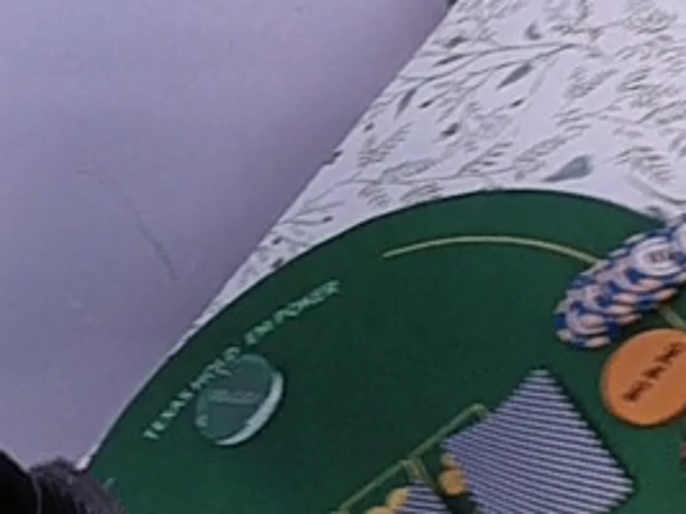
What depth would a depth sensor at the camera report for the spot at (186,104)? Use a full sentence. From the viewpoint of this photo, the spot at (186,104) is 65.8 cm away.
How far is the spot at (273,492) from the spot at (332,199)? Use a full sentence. A straight line from the spot at (273,492) to the spot at (332,199) would be 23.2 cm long.
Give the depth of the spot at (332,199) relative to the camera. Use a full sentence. The distance from the camera to the spot at (332,199) is 62.7 cm.
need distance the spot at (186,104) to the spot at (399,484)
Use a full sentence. The actual distance between the spot at (186,104) and the spot at (399,484) is close to 35.8 cm.
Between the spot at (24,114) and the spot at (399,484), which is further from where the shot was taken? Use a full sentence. Of the spot at (399,484) and the spot at (24,114), the one sitting further away is the spot at (24,114).
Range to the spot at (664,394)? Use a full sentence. The z-distance from the camera to the spot at (664,394) is 36.8 cm.
